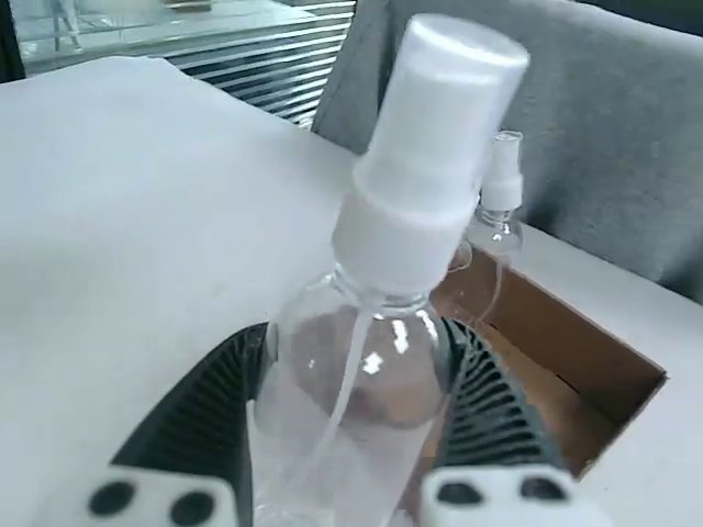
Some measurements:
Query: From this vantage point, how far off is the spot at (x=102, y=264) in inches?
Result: Approx. 15.1 inches.
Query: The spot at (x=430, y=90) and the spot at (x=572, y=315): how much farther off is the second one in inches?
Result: Approx. 9.4 inches.
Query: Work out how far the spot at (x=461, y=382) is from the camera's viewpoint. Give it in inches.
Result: Approx. 4.1 inches.
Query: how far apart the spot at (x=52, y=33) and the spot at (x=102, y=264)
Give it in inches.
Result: Approx. 17.5 inches.
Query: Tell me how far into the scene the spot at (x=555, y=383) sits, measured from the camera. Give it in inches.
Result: Approx. 13.3 inches.
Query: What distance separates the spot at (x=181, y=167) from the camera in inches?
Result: Approx. 20.6 inches.
